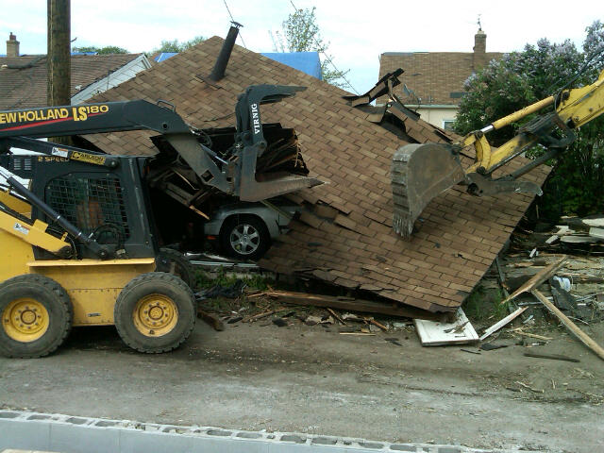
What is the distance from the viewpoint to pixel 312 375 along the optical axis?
698 cm

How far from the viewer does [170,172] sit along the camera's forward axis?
9.33 m

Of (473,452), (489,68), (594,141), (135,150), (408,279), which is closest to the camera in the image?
(473,452)

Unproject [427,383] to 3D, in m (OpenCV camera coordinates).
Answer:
(1.30, 1.64, 6.85)

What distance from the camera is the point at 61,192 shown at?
7391mm

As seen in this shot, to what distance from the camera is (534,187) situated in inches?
407

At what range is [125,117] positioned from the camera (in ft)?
24.0

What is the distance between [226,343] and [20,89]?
2184cm

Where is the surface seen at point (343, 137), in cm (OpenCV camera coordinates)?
(74, -161, 1188)

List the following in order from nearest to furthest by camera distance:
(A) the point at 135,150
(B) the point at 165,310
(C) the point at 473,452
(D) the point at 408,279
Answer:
(C) the point at 473,452, (B) the point at 165,310, (D) the point at 408,279, (A) the point at 135,150

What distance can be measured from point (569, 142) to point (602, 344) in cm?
350

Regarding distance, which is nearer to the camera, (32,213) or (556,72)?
(32,213)

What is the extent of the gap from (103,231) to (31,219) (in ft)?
2.55

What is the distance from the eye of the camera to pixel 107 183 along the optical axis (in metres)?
7.46

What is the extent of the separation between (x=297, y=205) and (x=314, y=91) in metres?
3.45

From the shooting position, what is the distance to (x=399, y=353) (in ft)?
26.1

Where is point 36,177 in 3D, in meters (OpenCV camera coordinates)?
(-2.95, -0.54, 7.31)

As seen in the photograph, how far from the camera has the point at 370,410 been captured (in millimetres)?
5898

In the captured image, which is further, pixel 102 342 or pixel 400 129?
pixel 400 129

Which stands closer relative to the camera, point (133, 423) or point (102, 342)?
point (133, 423)

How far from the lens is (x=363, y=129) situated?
12.1 m

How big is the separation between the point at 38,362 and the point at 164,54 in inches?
881

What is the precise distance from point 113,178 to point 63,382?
231cm
